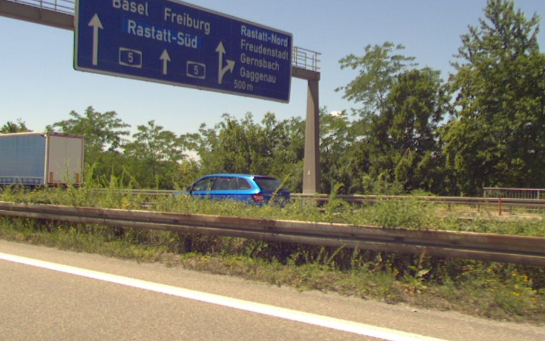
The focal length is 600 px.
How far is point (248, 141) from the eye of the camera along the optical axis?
38198 mm

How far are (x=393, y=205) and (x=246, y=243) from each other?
330cm

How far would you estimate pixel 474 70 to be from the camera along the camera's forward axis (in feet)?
103

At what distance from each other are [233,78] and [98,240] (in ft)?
58.2

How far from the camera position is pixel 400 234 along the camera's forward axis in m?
7.30

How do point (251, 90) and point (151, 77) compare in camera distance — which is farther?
point (251, 90)

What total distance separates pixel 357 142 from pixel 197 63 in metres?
13.9

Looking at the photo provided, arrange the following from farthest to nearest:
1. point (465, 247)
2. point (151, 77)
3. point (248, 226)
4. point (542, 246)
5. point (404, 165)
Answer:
point (404, 165) → point (151, 77) → point (248, 226) → point (465, 247) → point (542, 246)

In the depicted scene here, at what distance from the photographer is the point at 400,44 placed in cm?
3570

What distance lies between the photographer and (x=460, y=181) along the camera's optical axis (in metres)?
30.8

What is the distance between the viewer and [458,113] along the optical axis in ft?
98.6

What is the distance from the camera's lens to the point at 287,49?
3065 centimetres

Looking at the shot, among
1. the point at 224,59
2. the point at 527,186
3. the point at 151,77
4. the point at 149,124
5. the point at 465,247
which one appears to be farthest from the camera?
the point at 149,124

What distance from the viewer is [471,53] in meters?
30.2

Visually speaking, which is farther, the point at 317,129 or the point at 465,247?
the point at 317,129

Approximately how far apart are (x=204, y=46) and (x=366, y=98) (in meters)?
13.1

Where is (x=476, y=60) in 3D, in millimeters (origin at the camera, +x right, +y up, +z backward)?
(10116, 5319, -30080)

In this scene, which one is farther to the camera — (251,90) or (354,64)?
(354,64)

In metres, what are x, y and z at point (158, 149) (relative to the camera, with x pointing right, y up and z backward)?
(-9.17, 1.63, -48.05)

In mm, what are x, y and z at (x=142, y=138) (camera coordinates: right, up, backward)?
(-9934, 2346, -45336)

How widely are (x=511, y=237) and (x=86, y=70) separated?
18.5m

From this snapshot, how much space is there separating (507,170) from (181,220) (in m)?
24.5

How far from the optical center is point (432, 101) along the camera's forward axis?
32.9 meters
